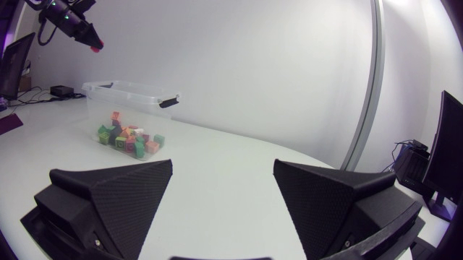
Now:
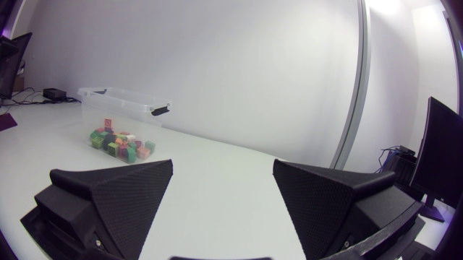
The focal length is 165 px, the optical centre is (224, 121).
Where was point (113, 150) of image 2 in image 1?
[122, 144]
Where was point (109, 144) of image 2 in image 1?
[117, 139]
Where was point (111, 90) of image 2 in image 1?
[118, 84]
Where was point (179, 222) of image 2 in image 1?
[189, 222]
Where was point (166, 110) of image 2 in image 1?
[175, 101]
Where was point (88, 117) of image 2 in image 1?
[94, 112]
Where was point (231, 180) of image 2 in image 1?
[245, 174]
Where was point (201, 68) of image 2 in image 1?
[211, 58]
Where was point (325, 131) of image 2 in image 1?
[339, 123]
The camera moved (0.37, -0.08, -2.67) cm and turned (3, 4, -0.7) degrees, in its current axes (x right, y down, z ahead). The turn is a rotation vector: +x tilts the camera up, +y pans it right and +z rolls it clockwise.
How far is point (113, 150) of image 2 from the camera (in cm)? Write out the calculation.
Same point in image 1: (122, 144)
Lens distortion: too large to triangulate
Depth: about 39.1 cm
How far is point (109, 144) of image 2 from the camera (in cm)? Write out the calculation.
Same point in image 1: (117, 139)
Lens distortion: too large to triangulate
Depth: about 38.7 cm
